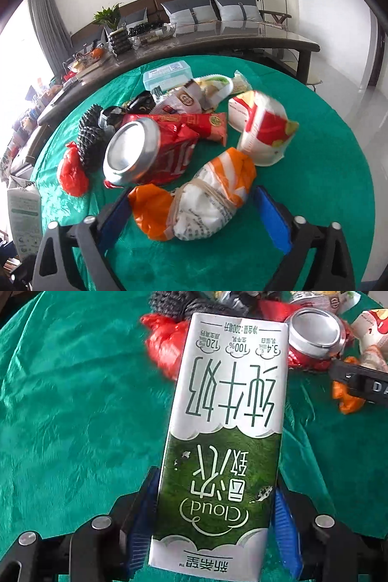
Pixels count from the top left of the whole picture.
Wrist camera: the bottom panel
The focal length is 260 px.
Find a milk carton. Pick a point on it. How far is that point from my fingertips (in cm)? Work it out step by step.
Where the fingertips would meet: pixel (213, 479), depth ~ 13.1 cm
Milk carton: pixel (221, 441), depth ~ 10.3 cm
Ahead = object depth - fingertip depth = 10.3 - 13.1 = -2.8 cm
Right of the fingertips ~ 0.3 cm
Down from the fingertips ~ -2.3 cm
Straight-line distance = sqrt(ahead**2 + right**2 + down**2) = sqrt((-2.8)**2 + 0.3**2 + (-2.3)**2) = 3.6 cm
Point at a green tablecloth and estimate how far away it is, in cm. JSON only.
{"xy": [53, 424], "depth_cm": 18.5}
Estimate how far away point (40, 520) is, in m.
0.14
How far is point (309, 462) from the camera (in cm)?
18.5
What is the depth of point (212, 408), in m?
0.11
